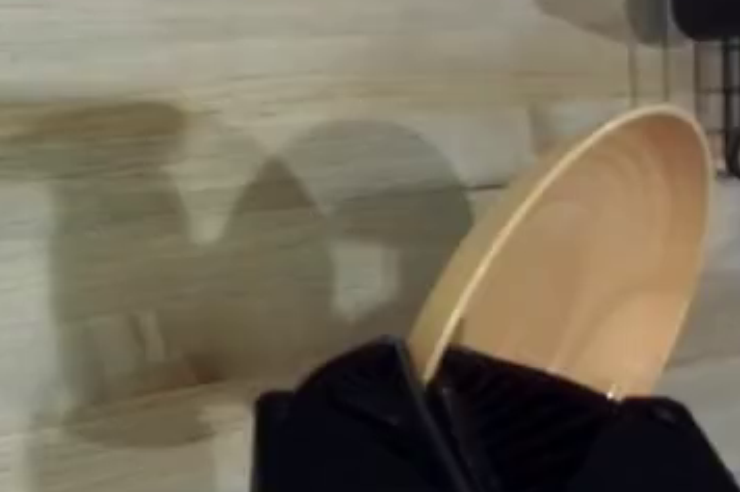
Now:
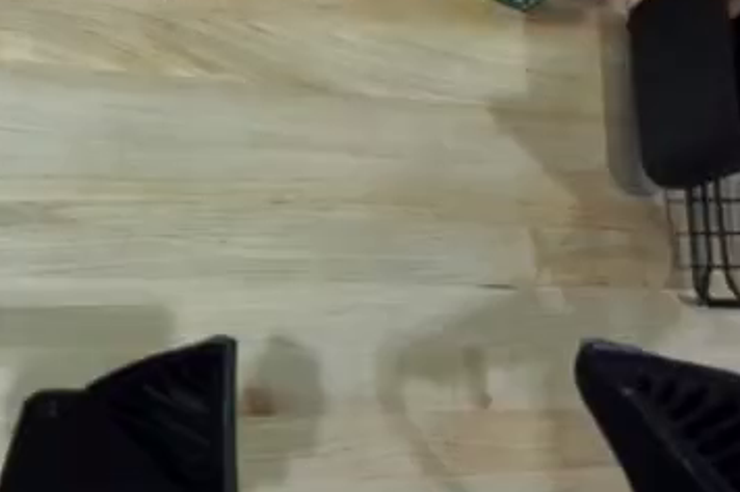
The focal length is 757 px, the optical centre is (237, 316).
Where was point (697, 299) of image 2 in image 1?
[725, 171]
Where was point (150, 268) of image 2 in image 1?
[48, 223]
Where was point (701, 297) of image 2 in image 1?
[729, 169]
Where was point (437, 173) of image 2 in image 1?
[410, 48]
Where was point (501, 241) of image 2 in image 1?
[492, 129]
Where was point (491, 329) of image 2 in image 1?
hidden
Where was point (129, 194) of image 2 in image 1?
[6, 126]
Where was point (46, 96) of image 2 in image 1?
out of view
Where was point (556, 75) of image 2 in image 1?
out of view
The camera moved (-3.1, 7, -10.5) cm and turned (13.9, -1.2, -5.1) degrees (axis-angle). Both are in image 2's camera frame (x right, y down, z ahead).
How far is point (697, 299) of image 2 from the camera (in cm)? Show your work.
Match in image 1: (725, 171)
Lens distortion: small
Corrected for the turn = (725, 171) rotated by (-13.9, 1.2, 5.1) degrees = (746, 400)
Disparity in y = 400 - 299 = 101 px
Pixels from centre = 400 - 316 = 84 px
Depth = (focal length * move down - pixels from centre * move ahead) / disparity = (757 * 7 - 84 * (-10.5)) / 101 = (5299 - (-882)) / 101 = 6181 / 101 = 61.2 cm
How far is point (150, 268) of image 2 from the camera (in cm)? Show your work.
Match in image 1: (48, 223)
Lens distortion: small
Corrected for the turn = (48, 223) rotated by (-13.9, 1.2, 5.1) degrees = (66, 392)
Disparity in y = 392 - 268 = 124 px
Pixels from centre = 392 - 316 = 76 px
Depth = (focal length * move down - pixels from centre * move ahead) / disparity = (757 * 7 - 76 * (-10.5)) / 124 = (5299 - (-798)) / 124 = 6097 / 124 = 49.2 cm
